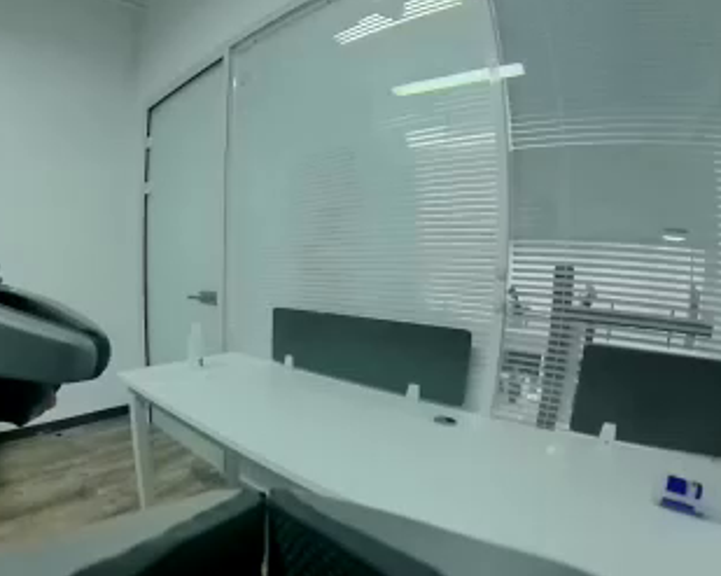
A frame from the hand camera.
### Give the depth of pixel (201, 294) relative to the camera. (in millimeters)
1738 mm

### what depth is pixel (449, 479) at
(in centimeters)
69.1 cm

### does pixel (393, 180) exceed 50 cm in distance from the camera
Yes

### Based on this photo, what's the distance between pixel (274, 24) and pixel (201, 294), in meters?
1.410 m

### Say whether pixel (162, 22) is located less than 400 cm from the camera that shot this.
Yes

